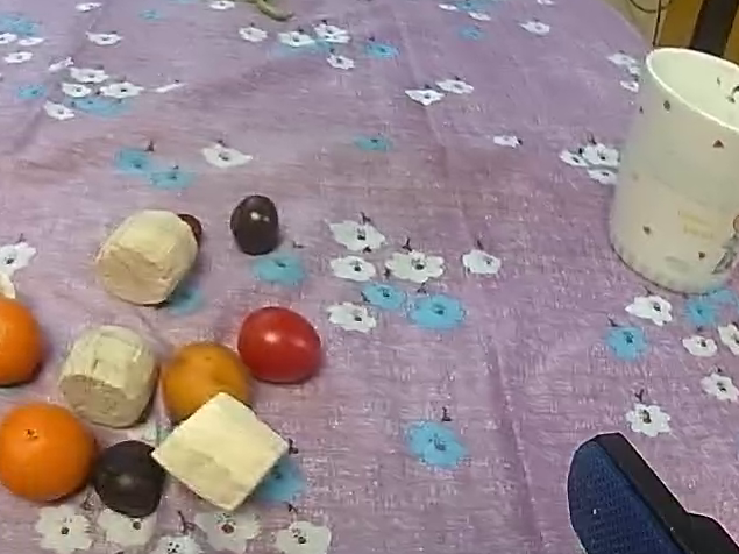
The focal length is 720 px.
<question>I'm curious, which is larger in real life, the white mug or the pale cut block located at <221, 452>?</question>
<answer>white mug</answer>
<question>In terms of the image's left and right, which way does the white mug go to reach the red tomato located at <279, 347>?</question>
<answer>left</answer>
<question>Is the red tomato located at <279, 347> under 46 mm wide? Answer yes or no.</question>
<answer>Yes.</answer>
